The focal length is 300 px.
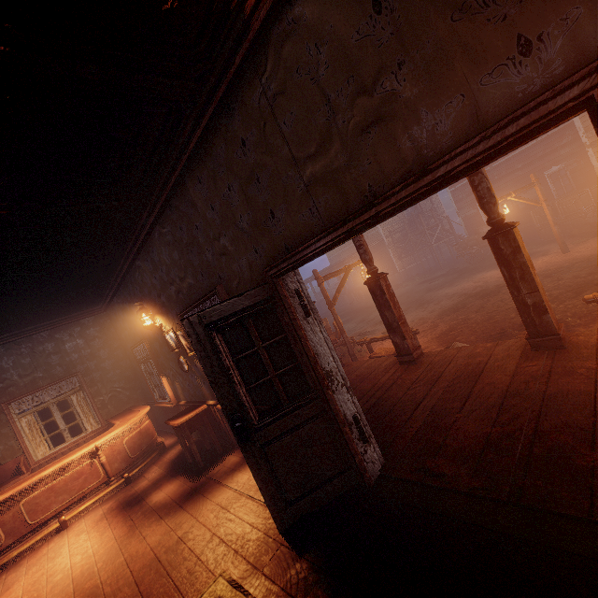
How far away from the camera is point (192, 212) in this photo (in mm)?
3621

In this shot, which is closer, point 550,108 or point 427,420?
point 550,108

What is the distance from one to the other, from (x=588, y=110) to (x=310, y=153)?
1517mm

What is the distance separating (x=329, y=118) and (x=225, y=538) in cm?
393

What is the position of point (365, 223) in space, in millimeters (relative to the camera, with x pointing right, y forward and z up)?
(442, 1979, 498)

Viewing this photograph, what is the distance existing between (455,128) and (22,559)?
7.63 m

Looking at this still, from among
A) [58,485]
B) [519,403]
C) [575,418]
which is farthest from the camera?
[58,485]

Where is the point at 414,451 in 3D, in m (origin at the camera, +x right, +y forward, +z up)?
(1.18, 3.05, -1.56)

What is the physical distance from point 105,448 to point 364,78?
6931 mm

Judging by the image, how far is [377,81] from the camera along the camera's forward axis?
68.8 inches

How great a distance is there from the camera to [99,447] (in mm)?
5504

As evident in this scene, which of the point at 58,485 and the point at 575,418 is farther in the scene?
the point at 58,485

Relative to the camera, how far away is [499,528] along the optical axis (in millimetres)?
1994

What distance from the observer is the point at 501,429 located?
111 inches

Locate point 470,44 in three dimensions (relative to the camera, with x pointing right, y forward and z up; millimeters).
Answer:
(814, 1420, 1209)

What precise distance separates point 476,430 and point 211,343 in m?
2.73

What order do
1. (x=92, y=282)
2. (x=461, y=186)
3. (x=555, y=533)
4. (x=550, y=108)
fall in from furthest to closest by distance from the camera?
(x=461, y=186) → (x=92, y=282) → (x=555, y=533) → (x=550, y=108)

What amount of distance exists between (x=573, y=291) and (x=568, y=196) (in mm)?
9503

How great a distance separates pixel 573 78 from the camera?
3.83 ft

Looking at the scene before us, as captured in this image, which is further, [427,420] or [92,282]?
[92,282]

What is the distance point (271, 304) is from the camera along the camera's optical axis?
9.49ft

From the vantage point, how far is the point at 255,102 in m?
2.41

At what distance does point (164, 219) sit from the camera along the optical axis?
418cm
